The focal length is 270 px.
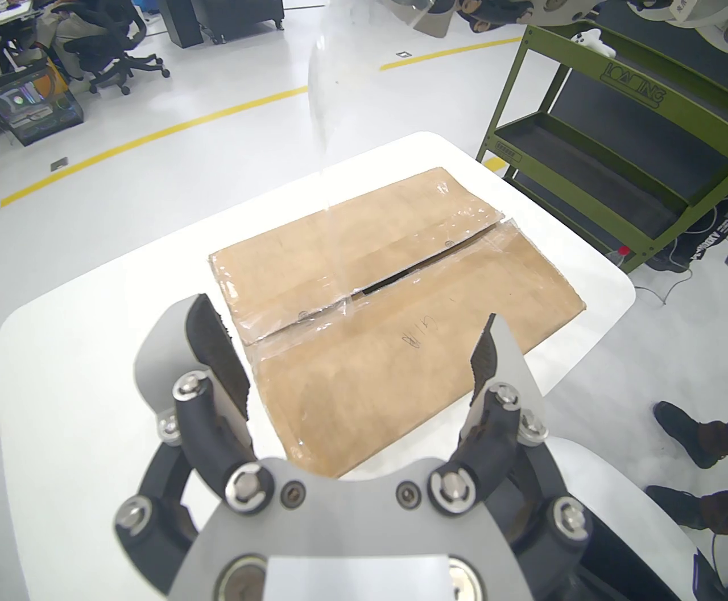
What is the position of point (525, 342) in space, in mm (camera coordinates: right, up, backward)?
(153, -34, -235)

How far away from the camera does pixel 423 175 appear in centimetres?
34.6

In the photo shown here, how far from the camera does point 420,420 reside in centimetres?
20.5

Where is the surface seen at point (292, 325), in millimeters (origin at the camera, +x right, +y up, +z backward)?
(-54, -19, -243)

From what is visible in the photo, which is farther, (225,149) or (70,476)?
(225,149)

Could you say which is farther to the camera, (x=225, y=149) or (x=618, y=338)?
(x=225, y=149)

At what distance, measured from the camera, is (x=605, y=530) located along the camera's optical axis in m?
0.487

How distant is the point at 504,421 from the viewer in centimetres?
7.7

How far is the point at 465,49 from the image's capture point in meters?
2.685

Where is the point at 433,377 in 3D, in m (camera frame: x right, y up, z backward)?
(0.067, -0.060, -0.222)

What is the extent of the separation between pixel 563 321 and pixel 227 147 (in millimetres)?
2011

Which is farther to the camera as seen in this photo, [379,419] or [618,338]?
[618,338]

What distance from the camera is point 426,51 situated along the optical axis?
2586mm

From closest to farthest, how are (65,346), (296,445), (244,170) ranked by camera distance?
1. (296,445)
2. (65,346)
3. (244,170)

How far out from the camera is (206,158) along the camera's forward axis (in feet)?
5.317

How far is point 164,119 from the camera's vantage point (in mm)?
1838

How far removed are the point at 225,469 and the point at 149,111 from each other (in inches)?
109.05

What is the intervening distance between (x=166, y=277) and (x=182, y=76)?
2.808 m

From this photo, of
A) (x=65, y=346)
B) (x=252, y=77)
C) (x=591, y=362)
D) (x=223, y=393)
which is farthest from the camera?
(x=252, y=77)

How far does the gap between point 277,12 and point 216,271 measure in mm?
3886

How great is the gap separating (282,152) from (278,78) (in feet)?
3.491

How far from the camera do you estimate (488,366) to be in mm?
105

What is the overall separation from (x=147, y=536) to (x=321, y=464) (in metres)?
0.147
